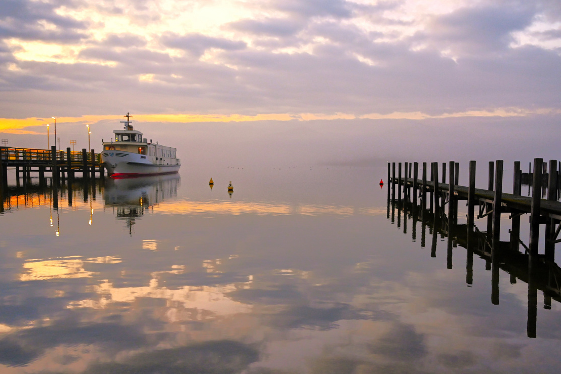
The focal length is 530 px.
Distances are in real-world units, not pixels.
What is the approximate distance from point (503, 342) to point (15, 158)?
55.6 meters

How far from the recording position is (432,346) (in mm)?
8389

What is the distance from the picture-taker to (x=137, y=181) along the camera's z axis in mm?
63780

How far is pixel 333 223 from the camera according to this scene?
2639 centimetres

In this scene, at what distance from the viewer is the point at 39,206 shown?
108 feet

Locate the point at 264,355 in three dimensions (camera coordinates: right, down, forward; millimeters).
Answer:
(-240, 2594, 8049)

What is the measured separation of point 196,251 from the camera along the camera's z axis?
58.6 feet

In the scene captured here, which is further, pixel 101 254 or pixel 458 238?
pixel 458 238

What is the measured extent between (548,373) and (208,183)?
6006 centimetres

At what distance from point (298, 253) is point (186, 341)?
30.3ft

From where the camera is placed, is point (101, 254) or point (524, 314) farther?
point (101, 254)

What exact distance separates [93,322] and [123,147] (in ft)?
198

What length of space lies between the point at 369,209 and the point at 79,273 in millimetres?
23496

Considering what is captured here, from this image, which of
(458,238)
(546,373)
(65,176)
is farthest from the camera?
(65,176)

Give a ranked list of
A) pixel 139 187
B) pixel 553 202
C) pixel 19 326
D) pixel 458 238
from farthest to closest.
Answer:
pixel 139 187, pixel 458 238, pixel 553 202, pixel 19 326

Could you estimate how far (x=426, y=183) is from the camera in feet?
109

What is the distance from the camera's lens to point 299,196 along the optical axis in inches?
1865

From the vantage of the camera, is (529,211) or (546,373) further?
(529,211)

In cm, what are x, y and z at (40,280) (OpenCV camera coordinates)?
(-588, 233, 1351)

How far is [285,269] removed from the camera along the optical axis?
14.9 m

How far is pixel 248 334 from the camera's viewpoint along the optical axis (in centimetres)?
905

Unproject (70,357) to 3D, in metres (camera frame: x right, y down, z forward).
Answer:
(-3.13, 2.56, 8.11)

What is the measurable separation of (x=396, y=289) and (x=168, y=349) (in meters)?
6.27
